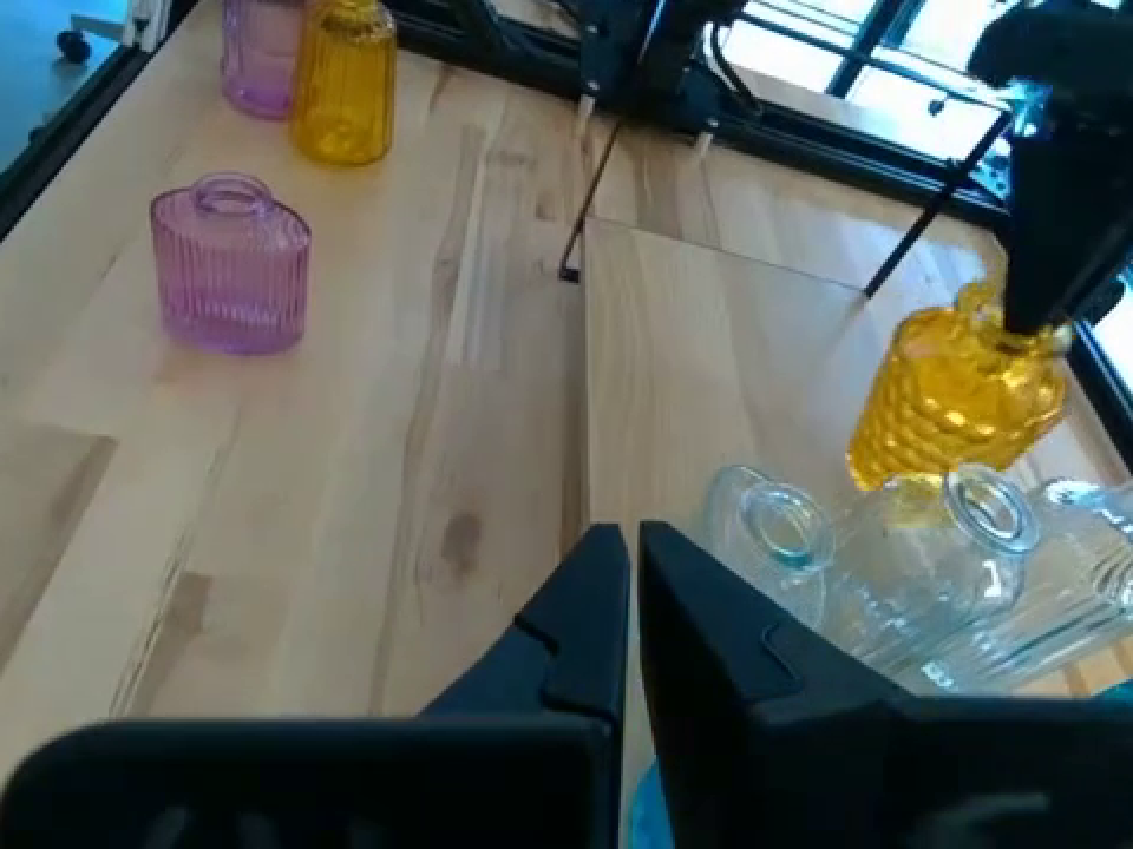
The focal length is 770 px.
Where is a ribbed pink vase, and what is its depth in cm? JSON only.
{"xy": [230, 260], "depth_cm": 34.3}
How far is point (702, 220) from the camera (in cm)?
59.4
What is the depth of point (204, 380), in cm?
36.8
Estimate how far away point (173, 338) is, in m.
0.38
